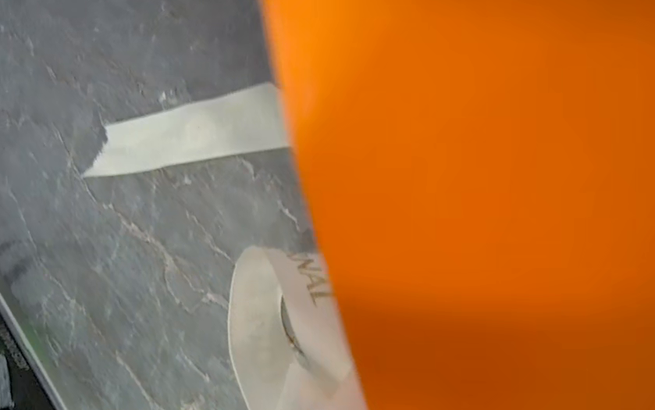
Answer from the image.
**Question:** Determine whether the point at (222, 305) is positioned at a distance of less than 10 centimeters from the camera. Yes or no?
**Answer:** No.

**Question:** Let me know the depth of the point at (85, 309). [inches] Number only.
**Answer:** 13.0

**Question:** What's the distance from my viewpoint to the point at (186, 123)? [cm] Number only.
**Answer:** 27.1

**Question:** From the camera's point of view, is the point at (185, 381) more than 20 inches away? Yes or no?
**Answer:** No.

